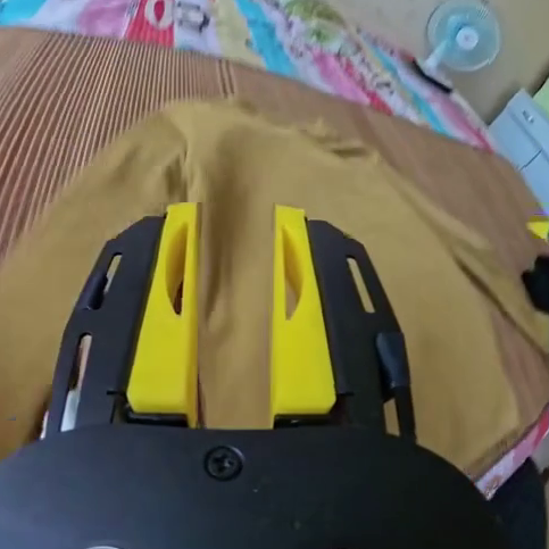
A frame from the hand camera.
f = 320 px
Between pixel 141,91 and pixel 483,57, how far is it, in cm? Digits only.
150.1

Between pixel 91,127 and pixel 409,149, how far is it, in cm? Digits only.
69.2

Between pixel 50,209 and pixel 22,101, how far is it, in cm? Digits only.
20.1

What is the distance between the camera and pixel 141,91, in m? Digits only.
0.411

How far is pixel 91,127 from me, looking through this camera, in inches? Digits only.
13.4

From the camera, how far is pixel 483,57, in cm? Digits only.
105.6

